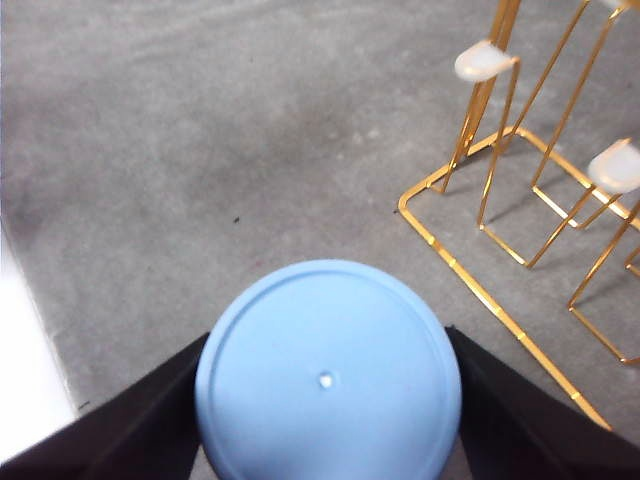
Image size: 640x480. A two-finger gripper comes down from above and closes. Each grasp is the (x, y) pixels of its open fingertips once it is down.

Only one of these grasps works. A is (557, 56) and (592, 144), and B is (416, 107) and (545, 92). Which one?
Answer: B

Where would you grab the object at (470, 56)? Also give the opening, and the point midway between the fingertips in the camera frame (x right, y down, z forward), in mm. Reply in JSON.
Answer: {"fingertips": [[441, 63], [531, 136]], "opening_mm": 66, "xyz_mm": [81, -73, 236]}

